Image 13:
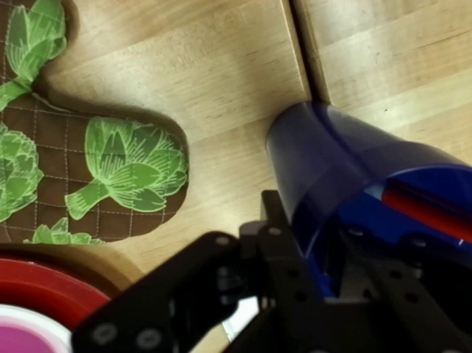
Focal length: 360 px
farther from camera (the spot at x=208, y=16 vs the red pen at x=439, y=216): The spot at x=208, y=16.
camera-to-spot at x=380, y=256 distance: 4 inches.
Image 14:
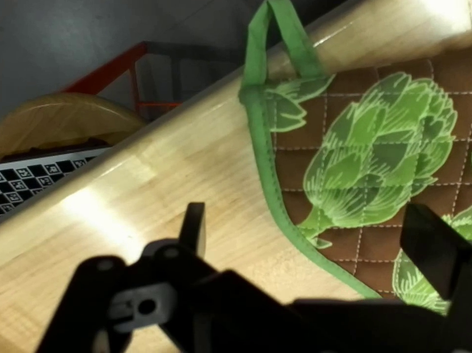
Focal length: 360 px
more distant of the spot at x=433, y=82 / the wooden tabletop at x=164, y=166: The wooden tabletop at x=164, y=166.
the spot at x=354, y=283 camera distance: 8 inches.
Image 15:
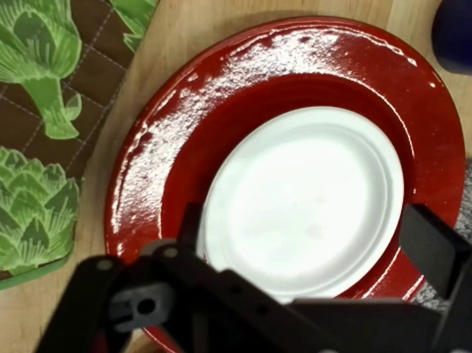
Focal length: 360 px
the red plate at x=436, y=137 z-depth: 10 inches.
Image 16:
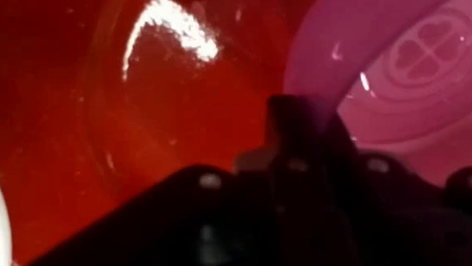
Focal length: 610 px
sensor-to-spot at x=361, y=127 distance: 8 inches.
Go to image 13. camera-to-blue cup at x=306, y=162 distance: 7 inches.
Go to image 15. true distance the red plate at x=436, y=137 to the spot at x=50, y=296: 11 inches.
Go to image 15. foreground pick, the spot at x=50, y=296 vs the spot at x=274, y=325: The spot at x=274, y=325.
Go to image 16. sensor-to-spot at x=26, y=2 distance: 5 inches.
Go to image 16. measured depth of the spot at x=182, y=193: 5 inches.
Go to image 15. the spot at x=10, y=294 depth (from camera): 9 inches.
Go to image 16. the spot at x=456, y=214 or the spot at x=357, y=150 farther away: The spot at x=357, y=150.
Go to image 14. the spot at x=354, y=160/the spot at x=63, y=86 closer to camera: The spot at x=354, y=160.
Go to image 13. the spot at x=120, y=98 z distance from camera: 10 inches.
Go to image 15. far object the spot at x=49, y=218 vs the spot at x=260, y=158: The spot at x=260, y=158.
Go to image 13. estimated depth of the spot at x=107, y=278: 12 inches.
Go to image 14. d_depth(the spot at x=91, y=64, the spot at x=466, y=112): 41 inches.
